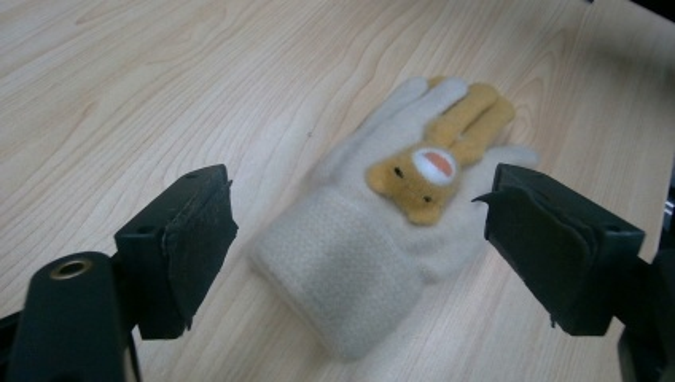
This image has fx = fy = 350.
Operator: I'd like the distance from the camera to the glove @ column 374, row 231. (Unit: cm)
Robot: ~16.0 centimetres
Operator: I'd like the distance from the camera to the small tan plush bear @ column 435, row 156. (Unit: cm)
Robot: ~16.3 centimetres
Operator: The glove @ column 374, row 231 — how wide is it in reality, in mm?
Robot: ~94 millimetres
